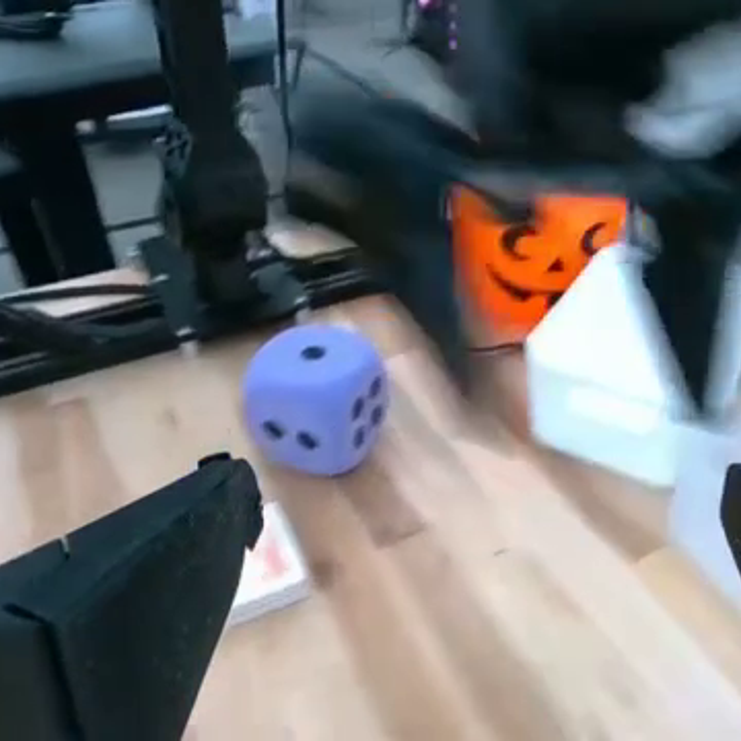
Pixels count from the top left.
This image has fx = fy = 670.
Is the pixel column number of the white bin located at x=614, y=371 lower than that of the image's centre column?
Options: yes | no
no
Which side of the frame, right or left, holds the white bin located at x=614, y=371?
Options: left | right
right
